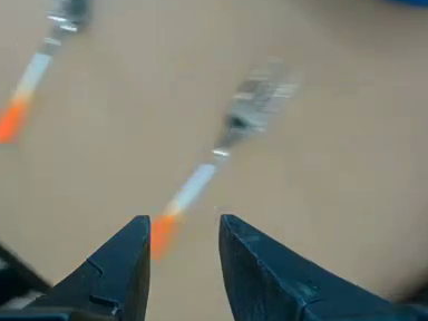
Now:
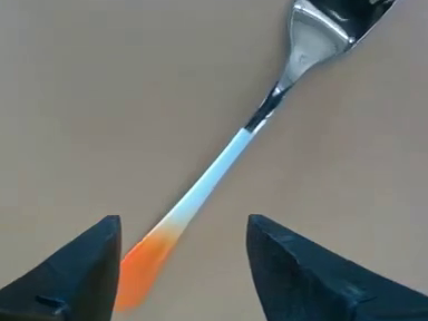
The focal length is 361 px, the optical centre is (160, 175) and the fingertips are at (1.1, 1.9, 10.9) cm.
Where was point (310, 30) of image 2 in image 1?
[238, 121]
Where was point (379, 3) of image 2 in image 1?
[270, 112]
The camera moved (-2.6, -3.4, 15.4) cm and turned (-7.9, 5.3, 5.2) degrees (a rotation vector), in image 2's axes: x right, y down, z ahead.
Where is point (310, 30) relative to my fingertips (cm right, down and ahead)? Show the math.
In image 1: (238, 121)
Lens distortion: small
With the camera's turn undone = (238, 121) rotated by (7.9, -5.3, -5.2) degrees = (198, 64)
Parallax in x = 198 - 310 = -112 px
Pixels from centre = 198 - 160 = 38 px
Depth = (focal length * move right - pixels from centre * move ahead) / parallax = (361 * (-2.6) - 38 * 15.4) / (-112) = (-938.6 - 585.2) / (-112) = -1523.8 / (-112) = 13.6 cm
Right of the camera = (x - centre x) * depth / focal length = (310 - 160) * 13.6 / 361 = 5.7 cm
Down from the camera = (y - centre y) * depth / focal length = (30 - 175) * 13.6 / 361 = -5.5 cm
Offset = (right, down, depth) - fingertips = (5.7, -5.5, 13.6) - (1.1, 1.9, 10.9) = (4.6, -7.4, 2.7) cm
Between the fingers? no
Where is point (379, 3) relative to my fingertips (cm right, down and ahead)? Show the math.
In image 1: (270, 112)
Lens distortion: small
With the camera's turn undone = (270, 112) rotated by (7.9, -5.3, -5.2) degrees = (229, 53)
Parallax in x = 229 - 379 = -150 px
Pixels from centre = 229 - 160 = 69 px
Depth = (focal length * move right - pixels from centre * move ahead) / parallax = (361 * (-2.6) - 69 * 15.4) / (-150) = (-938.6 - 1062.6) / (-150) = -2001.2 / (-150) = 13.3 cm
Right of the camera = (x - centre x) * depth / focal length = (379 - 160) * 13.3 / 361 = 8.1 cm
Down from the camera = (y - centre y) * depth / focal length = (3 - 175) * 13.3 / 361 = -6.3 cm
Offset = (right, down, depth) - fingertips = (8.1, -6.3, 13.3) - (1.1, 1.9, 10.9) = (7.0, -8.2, 2.4) cm
Between the fingers? no
